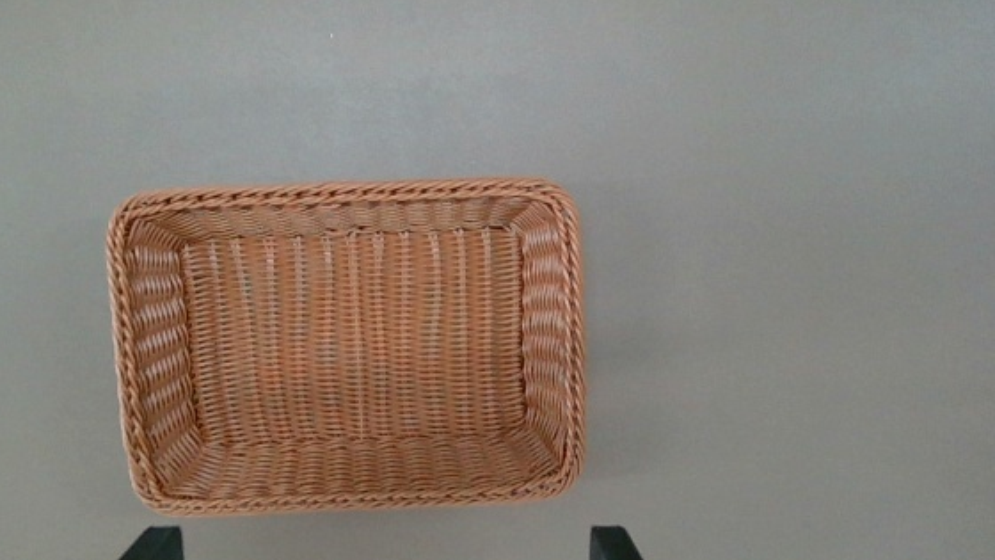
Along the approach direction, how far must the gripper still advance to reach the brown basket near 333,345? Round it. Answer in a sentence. Looking down the gripper's axis, the fingertips are behind the brown basket near 333,345 by 40 centimetres.
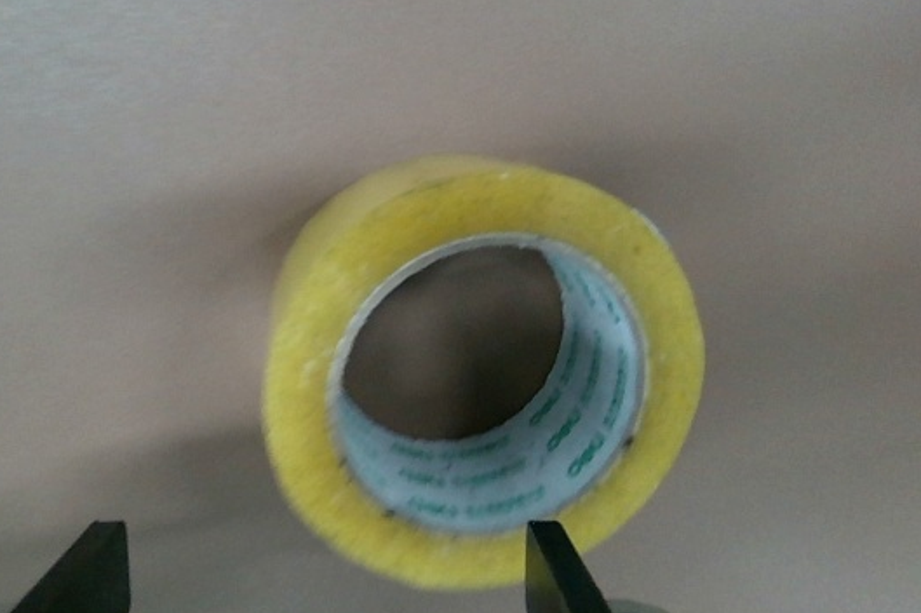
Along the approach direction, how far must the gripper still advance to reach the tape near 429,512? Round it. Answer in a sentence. Looking down the gripper's axis, the fingertips are behind the tape near 429,512 by 1 centimetre.
